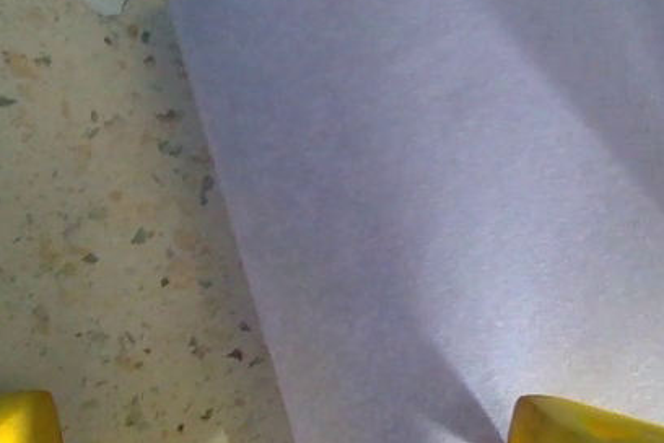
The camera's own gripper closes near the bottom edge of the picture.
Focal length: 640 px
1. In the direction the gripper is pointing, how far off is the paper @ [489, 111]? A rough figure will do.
2 centimetres
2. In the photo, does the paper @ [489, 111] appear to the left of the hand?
No
